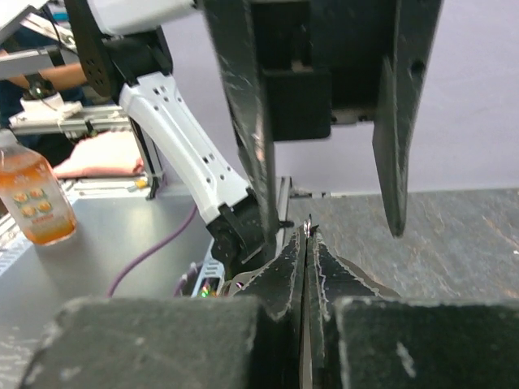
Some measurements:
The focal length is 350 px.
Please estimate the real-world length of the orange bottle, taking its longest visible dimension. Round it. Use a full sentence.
Lengthwise, the orange bottle comes in at around 0.18m.
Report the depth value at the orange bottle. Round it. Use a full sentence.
From where the picture was taken, the orange bottle is about 0.57m away.
